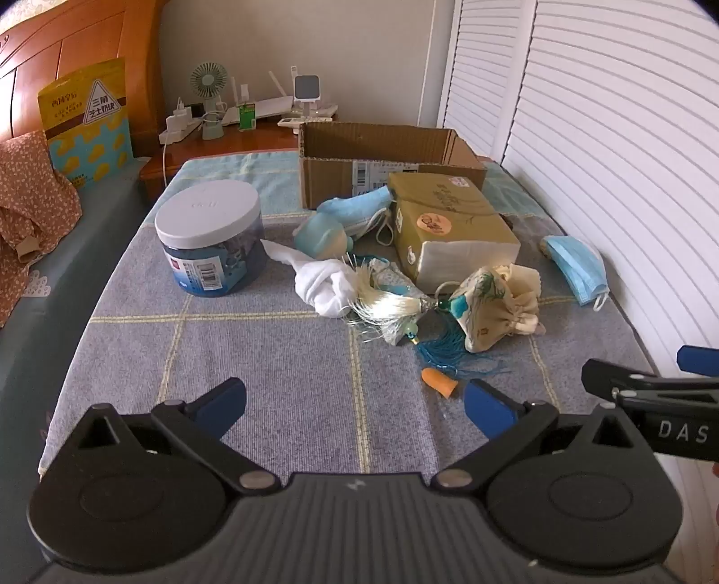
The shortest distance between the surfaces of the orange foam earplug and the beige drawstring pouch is 0.028 metres.
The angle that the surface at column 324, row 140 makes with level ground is 85°.
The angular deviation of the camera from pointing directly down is 45°.
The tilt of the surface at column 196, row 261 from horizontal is 88°.
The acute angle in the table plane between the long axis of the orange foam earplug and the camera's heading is 54°.
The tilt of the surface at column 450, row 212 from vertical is 89°.
